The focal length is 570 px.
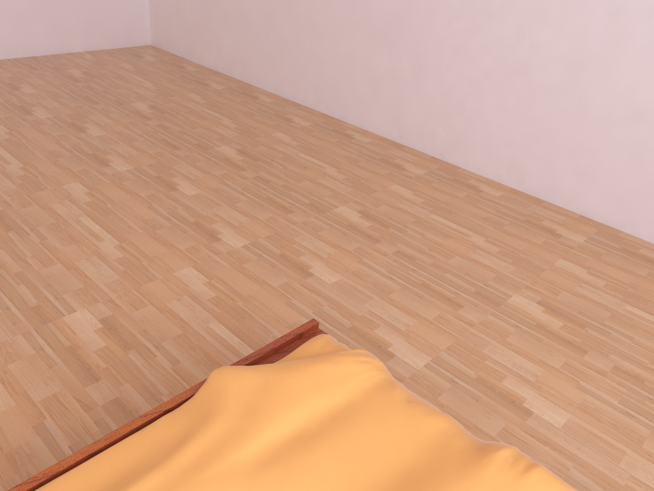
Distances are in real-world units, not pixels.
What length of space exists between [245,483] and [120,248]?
4.31 ft

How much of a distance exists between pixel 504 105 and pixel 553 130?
26cm

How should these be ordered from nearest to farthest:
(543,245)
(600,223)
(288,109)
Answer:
(543,245) < (600,223) < (288,109)

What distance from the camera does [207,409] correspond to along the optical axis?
97 centimetres

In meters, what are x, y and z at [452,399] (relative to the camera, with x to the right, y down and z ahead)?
(0.33, 0.41, 1.49)

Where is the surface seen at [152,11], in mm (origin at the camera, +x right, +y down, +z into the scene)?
(-1354, -1815, 4391)

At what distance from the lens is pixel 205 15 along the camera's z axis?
396cm

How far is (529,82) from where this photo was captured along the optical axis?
2.52m

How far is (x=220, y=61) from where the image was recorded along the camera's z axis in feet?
13.1

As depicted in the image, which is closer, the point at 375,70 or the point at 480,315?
the point at 480,315

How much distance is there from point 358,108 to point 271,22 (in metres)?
0.85

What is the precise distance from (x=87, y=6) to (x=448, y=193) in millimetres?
3092

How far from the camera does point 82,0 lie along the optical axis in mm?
4041

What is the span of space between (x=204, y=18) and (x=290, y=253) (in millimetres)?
2621

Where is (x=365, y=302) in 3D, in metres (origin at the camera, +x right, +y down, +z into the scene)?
(0.12, 0.18, 1.83)

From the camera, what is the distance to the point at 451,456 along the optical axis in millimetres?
923

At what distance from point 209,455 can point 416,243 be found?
1.44 meters

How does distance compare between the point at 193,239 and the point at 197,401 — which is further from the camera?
the point at 193,239

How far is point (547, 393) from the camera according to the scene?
1544 millimetres

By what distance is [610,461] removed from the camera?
1.36 metres

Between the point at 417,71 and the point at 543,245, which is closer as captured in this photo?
the point at 543,245

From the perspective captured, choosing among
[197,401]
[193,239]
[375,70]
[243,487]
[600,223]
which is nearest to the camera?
[243,487]

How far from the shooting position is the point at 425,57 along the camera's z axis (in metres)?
2.85
